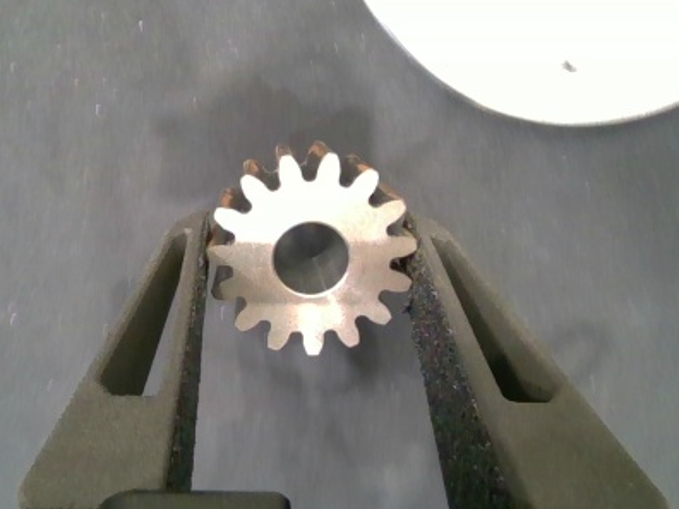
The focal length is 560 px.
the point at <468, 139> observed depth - 16.3 cm
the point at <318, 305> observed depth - 11.8 cm
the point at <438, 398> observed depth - 9.9 cm
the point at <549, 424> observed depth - 7.7 cm
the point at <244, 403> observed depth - 17.0 cm
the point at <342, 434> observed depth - 17.8 cm
